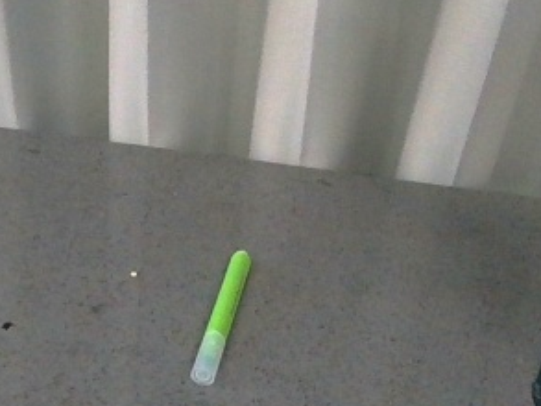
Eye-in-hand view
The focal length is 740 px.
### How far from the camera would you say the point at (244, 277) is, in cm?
about 54.6cm

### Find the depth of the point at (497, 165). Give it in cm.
about 74.0cm

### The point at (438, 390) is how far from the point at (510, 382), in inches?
about 2.0in

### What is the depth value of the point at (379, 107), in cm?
about 71.8cm

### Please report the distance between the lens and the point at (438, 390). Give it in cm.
about 48.3cm

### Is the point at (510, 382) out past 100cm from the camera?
no

